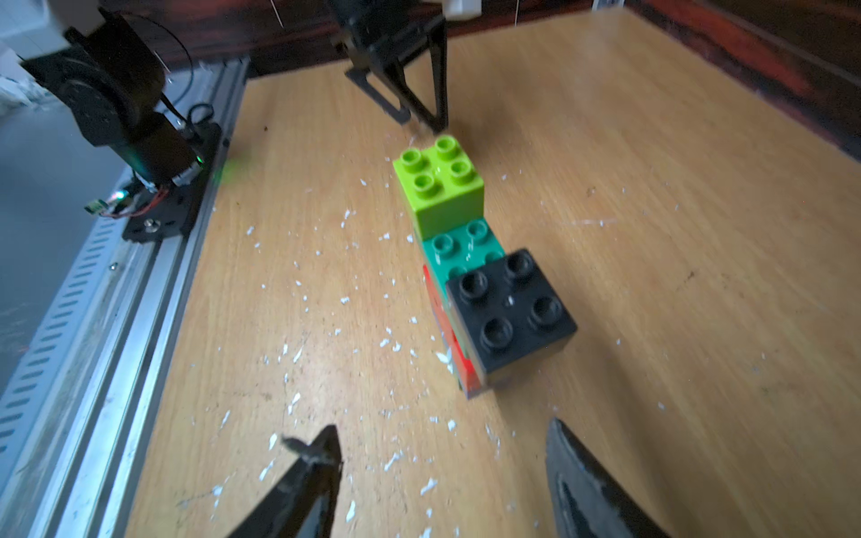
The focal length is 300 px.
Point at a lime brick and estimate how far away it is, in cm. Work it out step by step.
Position in the image: (441, 180)
Endpoints: (406, 198), (476, 171)
Size in pixels = √((476 - 406)² + (198 - 171)²) = 75 px
Physical size ≈ 3.0 cm
Depth = focal length × physical size / size in pixels = 300 × 3.0 / 75 = 12.0 cm
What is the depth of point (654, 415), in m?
0.206
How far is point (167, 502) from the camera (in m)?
0.209
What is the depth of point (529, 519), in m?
0.184
